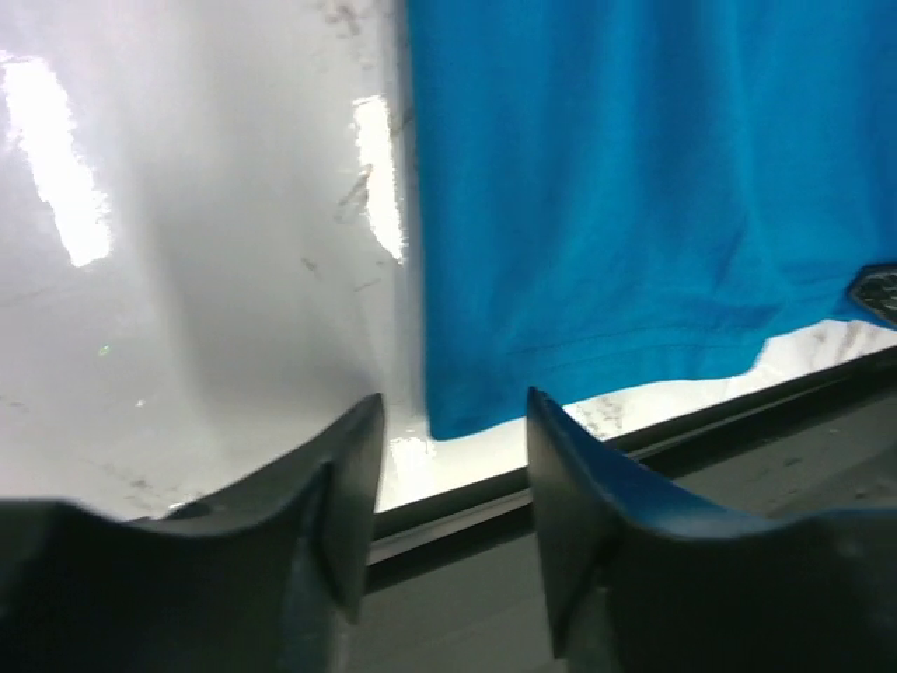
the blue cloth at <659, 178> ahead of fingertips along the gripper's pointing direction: 5.6 centimeters
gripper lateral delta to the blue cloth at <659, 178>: 6.1 centimeters to the right
